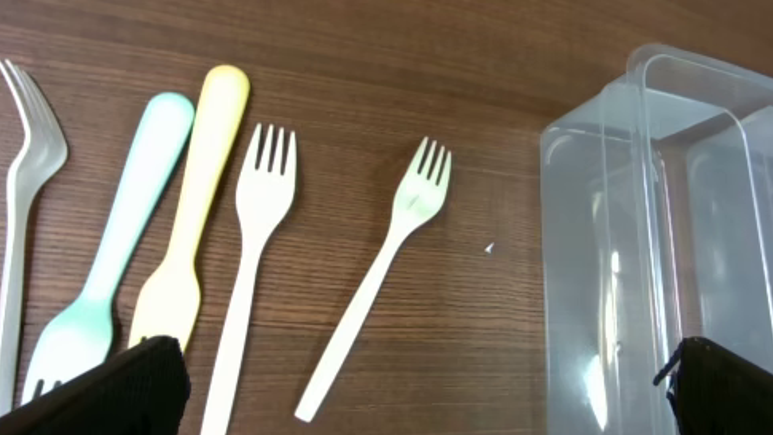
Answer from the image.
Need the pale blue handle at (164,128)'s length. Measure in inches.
I make the pale blue handle at (164,128) about 4 in.
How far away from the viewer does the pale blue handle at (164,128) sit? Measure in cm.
Around 25 cm.
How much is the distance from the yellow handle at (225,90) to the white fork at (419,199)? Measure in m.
Approximately 0.12 m.
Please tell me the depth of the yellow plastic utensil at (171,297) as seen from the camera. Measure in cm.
That's 23 cm.
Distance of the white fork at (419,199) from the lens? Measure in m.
It's about 0.29 m away.
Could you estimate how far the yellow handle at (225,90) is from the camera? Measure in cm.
The yellow handle at (225,90) sits about 26 cm away.
